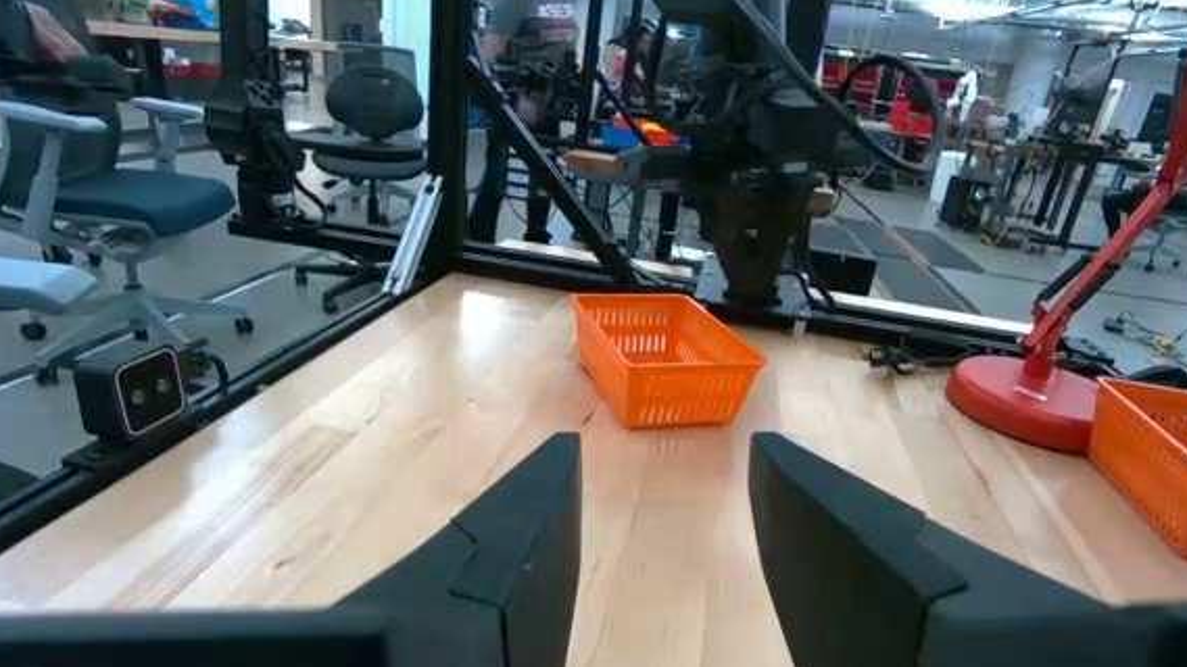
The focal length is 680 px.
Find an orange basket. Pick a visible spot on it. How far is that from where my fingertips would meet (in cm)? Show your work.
Where the fingertips would meet: pixel (678, 469), depth ≈ 10.9 cm
Orange basket: pixel (693, 365), depth ≈ 48.3 cm
Ahead = object depth − fingertip depth = 48.3 − 10.9 = 37.4 cm
Right of the fingertips ≈ 4.7 cm
Down from the fingertips ≈ -1.1 cm
Distance = √(ahead² + right² + down²) = √(37.4² + 4.7² + (-1.1)²) = 37.7 cm
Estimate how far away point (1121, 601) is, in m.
0.37
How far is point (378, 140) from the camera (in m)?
2.33
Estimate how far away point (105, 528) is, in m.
0.33
